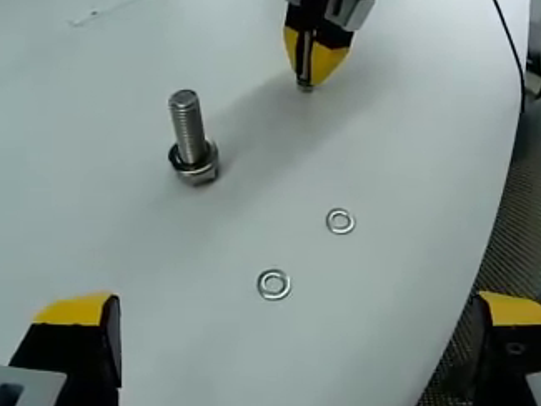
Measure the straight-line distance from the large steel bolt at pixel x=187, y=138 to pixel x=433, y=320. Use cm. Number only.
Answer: 19.1
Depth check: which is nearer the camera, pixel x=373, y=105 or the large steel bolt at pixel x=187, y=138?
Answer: large steel bolt at pixel x=187, y=138
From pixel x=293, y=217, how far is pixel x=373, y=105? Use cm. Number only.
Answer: 14.8
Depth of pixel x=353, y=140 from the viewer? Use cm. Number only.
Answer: 28.0
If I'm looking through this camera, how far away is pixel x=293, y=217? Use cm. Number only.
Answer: 23.5
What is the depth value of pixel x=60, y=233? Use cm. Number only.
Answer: 21.9
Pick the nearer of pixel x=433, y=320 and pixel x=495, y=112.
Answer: pixel x=433, y=320
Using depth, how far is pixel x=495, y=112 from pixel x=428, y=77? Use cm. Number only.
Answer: 8.5
